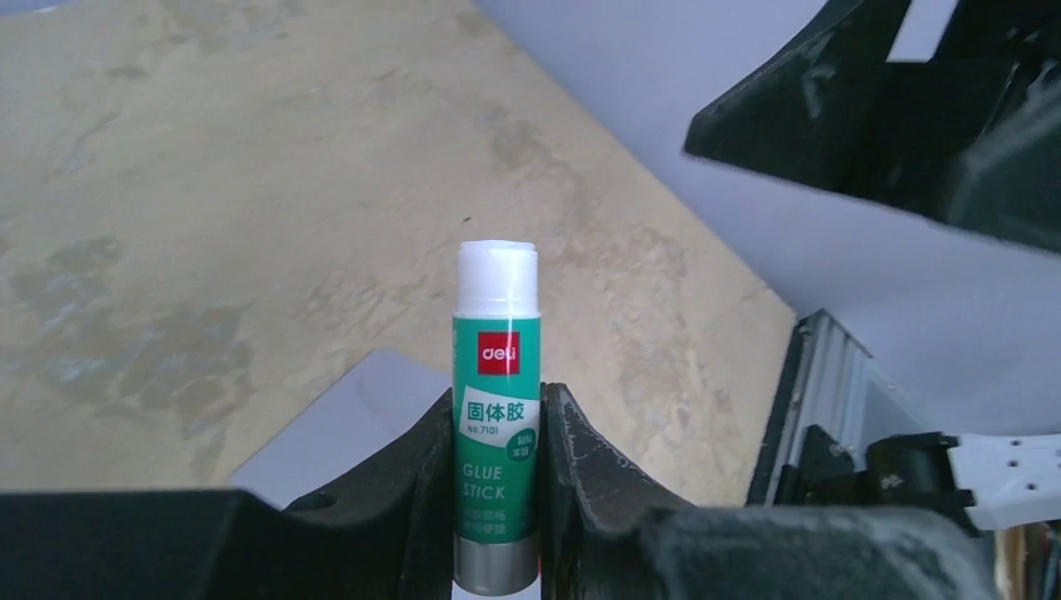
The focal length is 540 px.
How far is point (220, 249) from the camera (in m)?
0.378
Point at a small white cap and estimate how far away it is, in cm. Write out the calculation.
Pixel: (496, 261)
Edges: (458, 278), (537, 278)
Apparent span = 537 - 458 = 79 px
Real span ≈ 1.7 cm
Distance from the camera = focal length × real span / apparent span = 540 × 1.7 / 79 = 11.6 cm
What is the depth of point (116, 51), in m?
0.406
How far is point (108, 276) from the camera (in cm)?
33.5
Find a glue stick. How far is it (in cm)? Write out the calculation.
Pixel: (496, 318)
Edges: (454, 418), (538, 418)
Apparent span = 538 - 454 = 84 px
Real span ≈ 1.7 cm
Distance from the camera = focal length × real span / apparent span = 540 × 1.7 / 84 = 10.9 cm
